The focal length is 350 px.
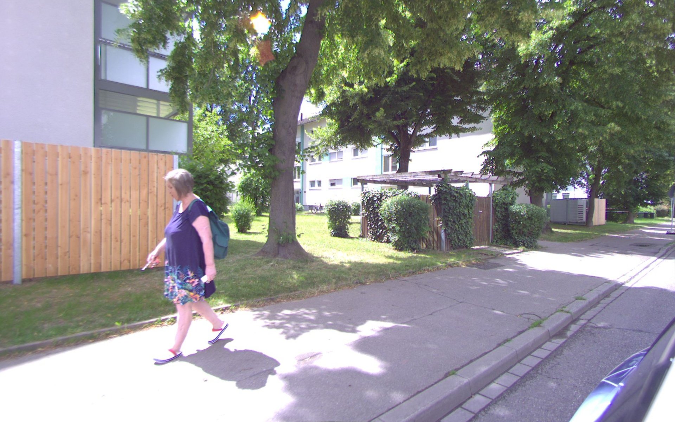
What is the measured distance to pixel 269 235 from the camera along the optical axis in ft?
24.1

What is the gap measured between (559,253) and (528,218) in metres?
1.46

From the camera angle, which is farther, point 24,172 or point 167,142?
point 167,142

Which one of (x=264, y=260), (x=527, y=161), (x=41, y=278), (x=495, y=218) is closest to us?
(x=41, y=278)

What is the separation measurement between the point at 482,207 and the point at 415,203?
3.46m

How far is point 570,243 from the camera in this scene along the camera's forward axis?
44.6 feet

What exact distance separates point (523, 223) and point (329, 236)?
6.76 meters

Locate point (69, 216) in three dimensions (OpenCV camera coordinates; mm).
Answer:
(-3979, 144, 5279)

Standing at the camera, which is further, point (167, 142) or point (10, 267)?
point (167, 142)

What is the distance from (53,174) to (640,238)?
71.6 feet

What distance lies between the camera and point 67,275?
538cm

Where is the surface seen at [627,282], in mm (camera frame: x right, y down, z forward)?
(6236, 1537, 7401)

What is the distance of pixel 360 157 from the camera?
32.0 meters

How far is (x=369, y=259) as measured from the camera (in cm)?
807

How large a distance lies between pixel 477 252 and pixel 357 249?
3615 millimetres

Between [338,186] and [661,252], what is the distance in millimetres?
24804

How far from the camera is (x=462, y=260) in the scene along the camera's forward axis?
8.49 m

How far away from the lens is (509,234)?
12.8 metres

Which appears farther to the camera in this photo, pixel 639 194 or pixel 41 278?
pixel 639 194

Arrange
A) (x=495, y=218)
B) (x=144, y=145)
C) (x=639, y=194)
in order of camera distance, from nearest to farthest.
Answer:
(x=144, y=145) < (x=495, y=218) < (x=639, y=194)

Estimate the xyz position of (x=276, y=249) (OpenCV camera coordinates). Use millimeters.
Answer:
(-1172, 840, 7256)

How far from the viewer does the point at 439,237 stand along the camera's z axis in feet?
34.1

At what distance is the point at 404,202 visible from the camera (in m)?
9.82
